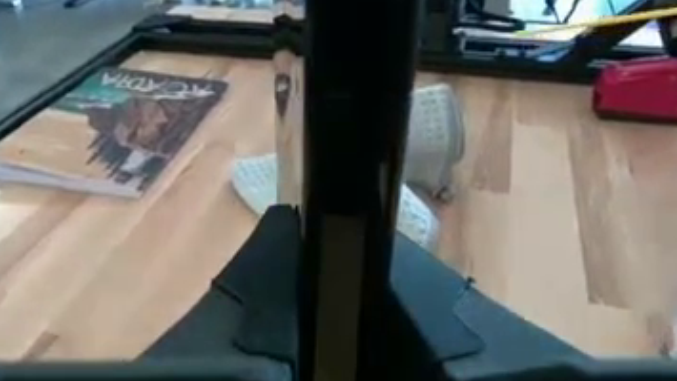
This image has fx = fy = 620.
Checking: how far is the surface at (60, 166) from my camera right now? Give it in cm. 50.8 cm
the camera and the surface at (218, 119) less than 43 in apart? Yes
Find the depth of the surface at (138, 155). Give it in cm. 53.7 cm
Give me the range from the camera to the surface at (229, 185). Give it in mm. 507 mm
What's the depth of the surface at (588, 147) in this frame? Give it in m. 0.555 m
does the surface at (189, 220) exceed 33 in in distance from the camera No
